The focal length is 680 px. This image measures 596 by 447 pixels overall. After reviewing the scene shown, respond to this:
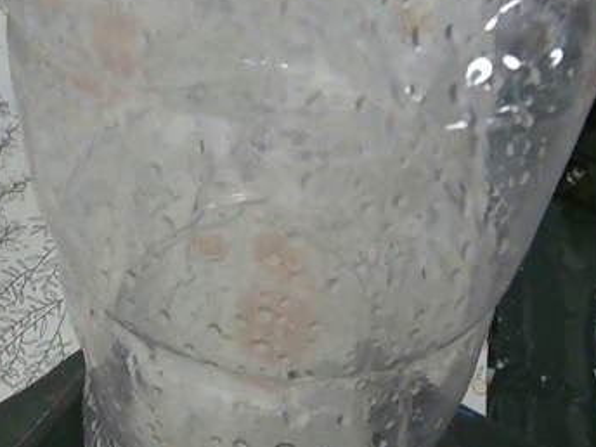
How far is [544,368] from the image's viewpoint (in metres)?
0.355

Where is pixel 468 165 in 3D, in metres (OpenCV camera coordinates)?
(0.015, -0.005, 0.062)

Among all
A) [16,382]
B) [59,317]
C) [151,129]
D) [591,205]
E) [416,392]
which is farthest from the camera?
[591,205]

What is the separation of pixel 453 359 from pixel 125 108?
44 millimetres

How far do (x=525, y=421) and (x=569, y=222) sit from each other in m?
0.144

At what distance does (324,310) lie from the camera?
6.1cm

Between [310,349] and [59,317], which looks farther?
[59,317]

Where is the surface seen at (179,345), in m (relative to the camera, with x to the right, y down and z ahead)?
(-0.011, 0.012, 0.064)

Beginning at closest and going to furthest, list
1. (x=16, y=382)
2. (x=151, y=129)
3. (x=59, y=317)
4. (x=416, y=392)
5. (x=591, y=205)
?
(x=151, y=129) < (x=416, y=392) < (x=16, y=382) < (x=59, y=317) < (x=591, y=205)

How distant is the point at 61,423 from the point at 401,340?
54mm

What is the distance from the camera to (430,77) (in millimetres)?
58

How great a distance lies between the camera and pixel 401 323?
0.065 metres

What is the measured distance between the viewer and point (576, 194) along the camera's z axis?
1.425 feet

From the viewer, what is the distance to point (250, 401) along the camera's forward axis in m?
0.067

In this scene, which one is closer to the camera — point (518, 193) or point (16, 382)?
point (518, 193)

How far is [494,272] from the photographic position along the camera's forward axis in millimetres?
71

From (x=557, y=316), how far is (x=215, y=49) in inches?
14.37

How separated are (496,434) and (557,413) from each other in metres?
0.276

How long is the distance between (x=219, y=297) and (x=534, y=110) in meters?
0.033

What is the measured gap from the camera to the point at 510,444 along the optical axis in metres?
0.089

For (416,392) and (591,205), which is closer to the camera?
(416,392)

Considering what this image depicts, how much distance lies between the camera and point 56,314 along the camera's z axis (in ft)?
0.914

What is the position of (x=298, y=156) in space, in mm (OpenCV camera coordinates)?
(0, -5, 55)
